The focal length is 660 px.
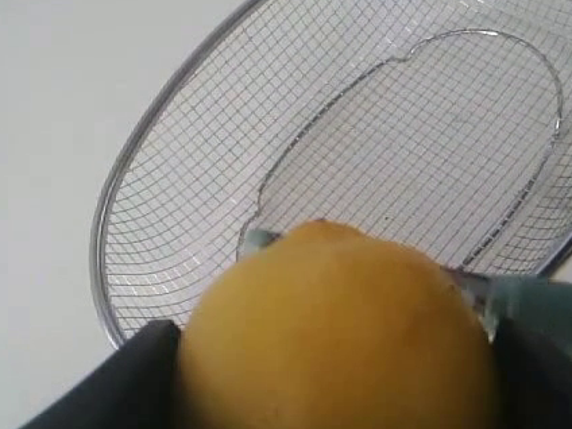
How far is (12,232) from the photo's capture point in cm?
41.4

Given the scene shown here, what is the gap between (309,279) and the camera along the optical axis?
0.097 meters

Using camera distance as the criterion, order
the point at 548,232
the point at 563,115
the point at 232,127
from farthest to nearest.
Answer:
the point at 232,127
the point at 563,115
the point at 548,232

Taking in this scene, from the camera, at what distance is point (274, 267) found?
10.2 cm

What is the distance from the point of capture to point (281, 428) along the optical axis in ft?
0.296

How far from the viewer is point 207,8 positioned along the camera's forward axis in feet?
1.505

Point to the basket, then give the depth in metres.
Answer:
(169, 151), 0.349 metres

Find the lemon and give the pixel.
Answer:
[340, 382]

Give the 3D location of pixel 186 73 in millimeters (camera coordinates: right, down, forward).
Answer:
(-51, -73, 346)

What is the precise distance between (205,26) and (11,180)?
159 millimetres

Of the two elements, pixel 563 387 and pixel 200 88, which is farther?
pixel 200 88

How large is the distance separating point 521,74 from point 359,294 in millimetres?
298

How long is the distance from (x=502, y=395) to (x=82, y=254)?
320mm

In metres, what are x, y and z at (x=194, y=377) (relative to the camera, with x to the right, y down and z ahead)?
(-0.013, 0.024, 0.100)

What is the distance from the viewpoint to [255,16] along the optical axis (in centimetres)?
35.8

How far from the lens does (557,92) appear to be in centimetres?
34.2

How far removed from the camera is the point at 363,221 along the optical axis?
0.346 m

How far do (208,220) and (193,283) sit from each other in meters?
0.037

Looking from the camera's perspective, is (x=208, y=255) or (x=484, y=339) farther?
(x=208, y=255)
